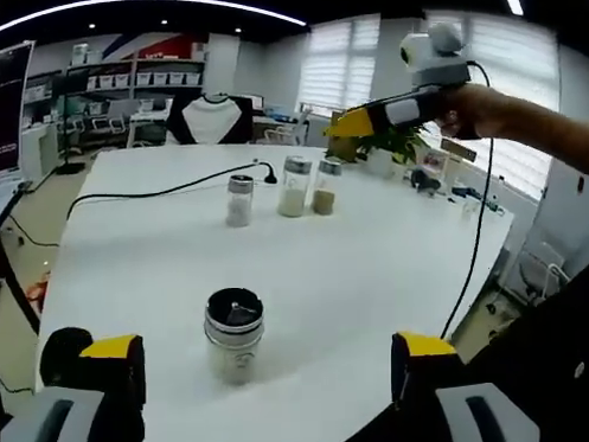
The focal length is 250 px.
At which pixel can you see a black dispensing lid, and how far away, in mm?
(235, 333), 156 mm

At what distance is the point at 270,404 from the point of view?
17.8 cm

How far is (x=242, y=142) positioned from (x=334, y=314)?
3.772 feet

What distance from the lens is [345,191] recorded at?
79.4 centimetres

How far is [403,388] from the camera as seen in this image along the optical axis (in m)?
0.069

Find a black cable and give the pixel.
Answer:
[175,189]

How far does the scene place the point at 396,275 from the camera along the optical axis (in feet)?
1.335

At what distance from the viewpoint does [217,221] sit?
18.19 inches

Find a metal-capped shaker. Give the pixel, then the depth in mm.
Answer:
(239, 199), 433 mm

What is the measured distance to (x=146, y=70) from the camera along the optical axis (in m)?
3.564

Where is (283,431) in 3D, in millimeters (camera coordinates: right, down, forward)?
(-4, 178, 155)

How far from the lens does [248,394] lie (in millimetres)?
184

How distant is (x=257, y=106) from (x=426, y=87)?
3561 millimetres

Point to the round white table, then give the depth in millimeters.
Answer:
[357,279], 380 millimeters

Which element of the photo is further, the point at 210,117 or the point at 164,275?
the point at 210,117

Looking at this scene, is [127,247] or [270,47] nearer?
[127,247]

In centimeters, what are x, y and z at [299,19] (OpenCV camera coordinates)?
(18.8, -352.0, 330.7)

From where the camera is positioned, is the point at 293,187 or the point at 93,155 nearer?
the point at 293,187

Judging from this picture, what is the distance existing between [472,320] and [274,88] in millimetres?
5217

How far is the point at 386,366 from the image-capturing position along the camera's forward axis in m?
0.234

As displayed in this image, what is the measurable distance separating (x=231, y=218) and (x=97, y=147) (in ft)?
14.664
